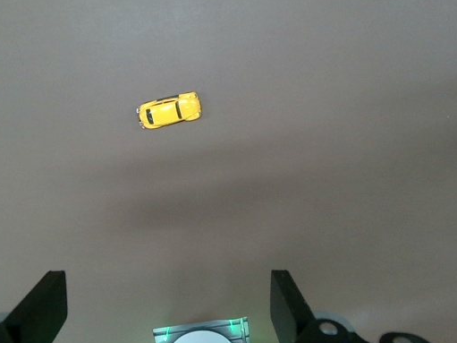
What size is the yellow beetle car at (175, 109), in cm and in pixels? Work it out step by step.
Real size ≈ 10.7 cm
Endpoints: (137, 117), (199, 104)
Size in the image = sqrt((199 - 137)^2 + (117 - 104)^2) = 63 px
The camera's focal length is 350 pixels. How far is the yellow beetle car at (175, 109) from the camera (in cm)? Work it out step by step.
Depth = focal length * real size / size in the image = 350 * 10.7 / 63 = 59.4 cm
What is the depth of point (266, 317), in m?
0.71
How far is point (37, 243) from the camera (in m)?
0.66
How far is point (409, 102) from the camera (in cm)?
61.6
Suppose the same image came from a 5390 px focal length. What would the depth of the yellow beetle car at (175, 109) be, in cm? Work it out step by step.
Depth = focal length * real size / size in the image = 5390 * 10.7 / 63 = 915.4 cm
